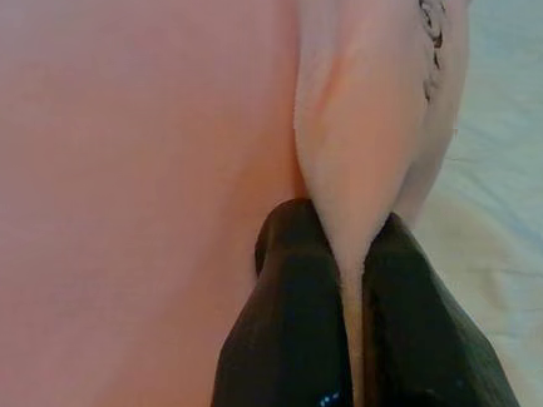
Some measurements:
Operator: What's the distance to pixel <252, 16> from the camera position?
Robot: 109 millimetres
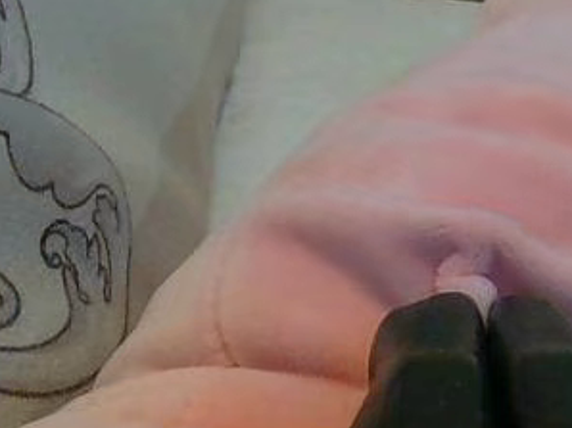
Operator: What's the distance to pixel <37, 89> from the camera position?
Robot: 230 millimetres
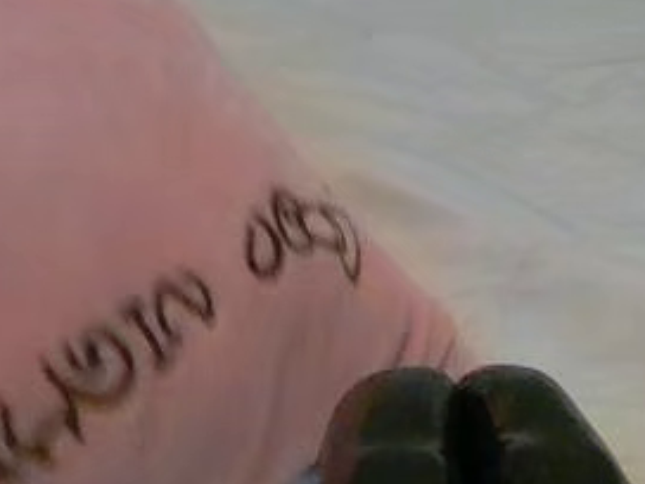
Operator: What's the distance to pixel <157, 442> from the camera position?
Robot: 198 millimetres
